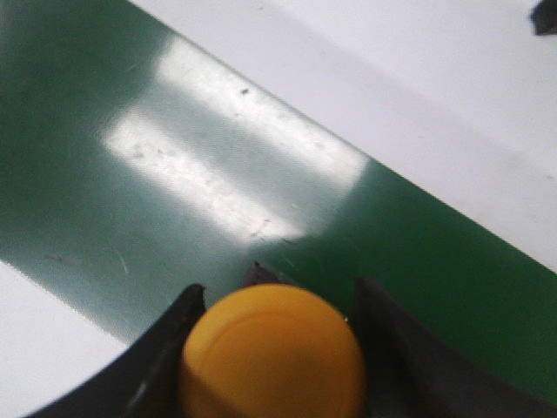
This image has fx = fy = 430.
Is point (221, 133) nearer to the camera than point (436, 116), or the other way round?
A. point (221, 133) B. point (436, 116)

A

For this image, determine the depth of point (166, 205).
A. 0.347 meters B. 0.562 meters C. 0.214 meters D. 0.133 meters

C

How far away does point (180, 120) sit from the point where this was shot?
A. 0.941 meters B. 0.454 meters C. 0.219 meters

C

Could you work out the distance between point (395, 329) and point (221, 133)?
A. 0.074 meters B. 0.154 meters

B

